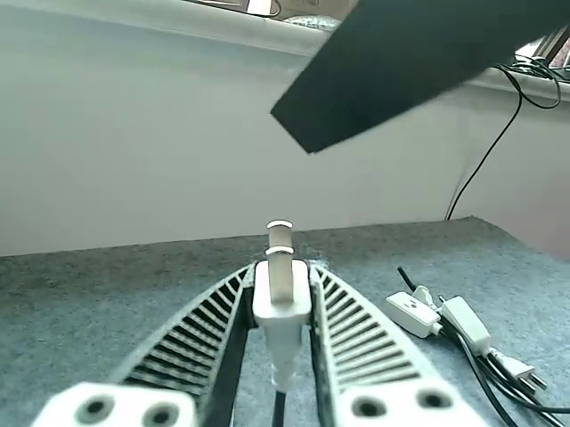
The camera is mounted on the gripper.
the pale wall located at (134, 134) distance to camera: 43.5 centimeters
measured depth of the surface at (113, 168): 43.6 centimeters
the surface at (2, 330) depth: 31.4 centimeters
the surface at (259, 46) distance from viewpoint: 44.0 centimeters
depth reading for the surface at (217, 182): 49.9 centimeters
